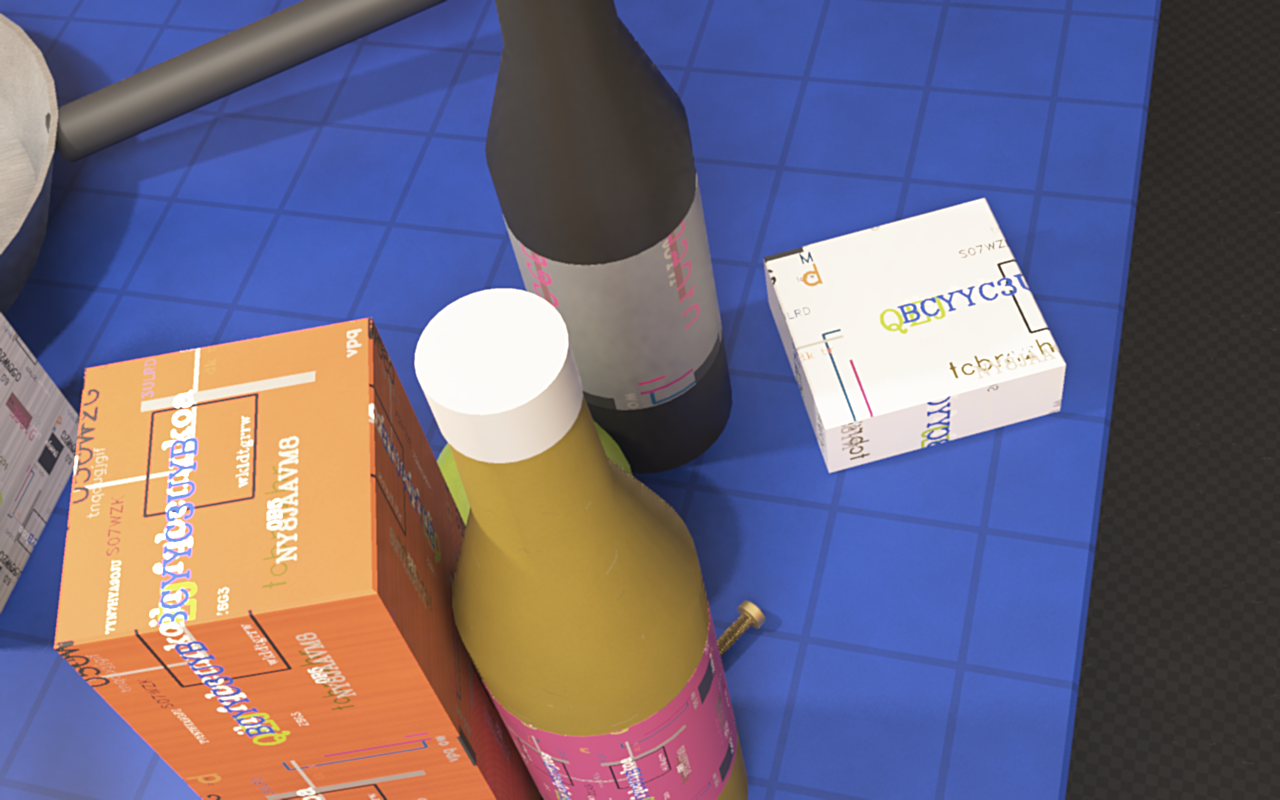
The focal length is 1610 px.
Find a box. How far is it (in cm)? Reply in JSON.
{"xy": [277, 576], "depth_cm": 32.3}
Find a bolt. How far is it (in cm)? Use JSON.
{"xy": [741, 625], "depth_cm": 51.8}
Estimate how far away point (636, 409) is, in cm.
53.2
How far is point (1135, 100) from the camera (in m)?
0.632
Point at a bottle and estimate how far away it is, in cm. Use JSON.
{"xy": [573, 572], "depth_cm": 34.8}
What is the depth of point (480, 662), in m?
0.376
